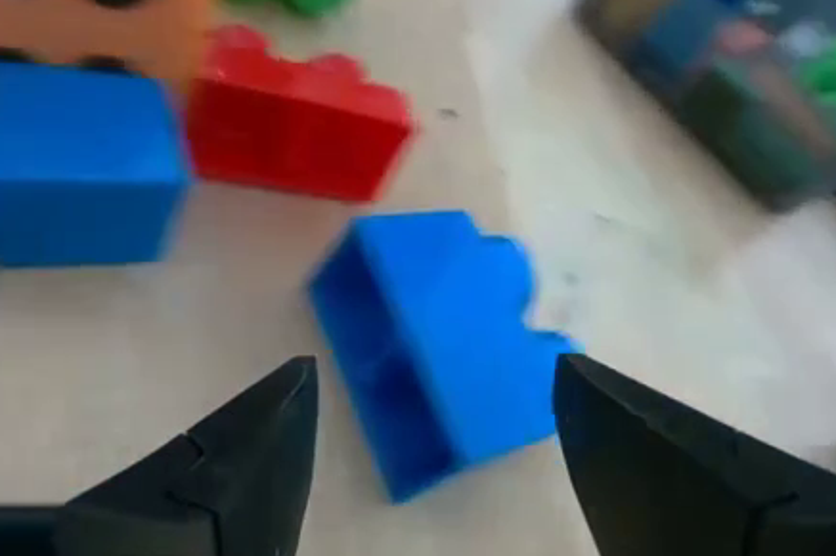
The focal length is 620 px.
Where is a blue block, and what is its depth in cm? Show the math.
Location: (439, 356)
Edges: (387, 214), (497, 455)
Apparent size = √((497 - 387)² + (455 - 214)²) = 265 px
Physical size ≈ 6.2 cm
Distance from the camera = focal length × physical size / apparent size = 620 × 6.2 / 265 = 14.5 cm
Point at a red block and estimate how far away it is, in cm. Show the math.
Location: (297, 117)
Edges: (193, 92), (400, 153)
Apparent size = √((400 - 193)² + (153 - 92)²) = 216 px
Physical size ≈ 6.2 cm
Distance from the camera = focal length × physical size / apparent size = 620 × 6.2 / 216 = 17.8 cm
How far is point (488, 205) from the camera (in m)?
0.230
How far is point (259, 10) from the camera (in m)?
0.229
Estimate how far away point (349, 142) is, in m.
0.177
